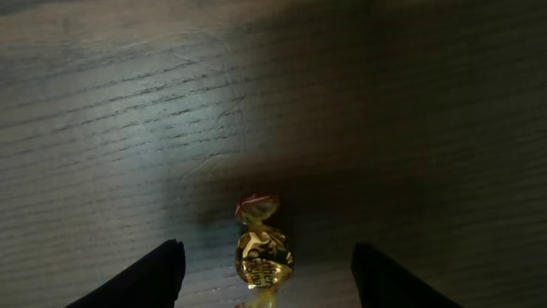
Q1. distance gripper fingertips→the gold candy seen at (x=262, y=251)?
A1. I estimate 5 mm.

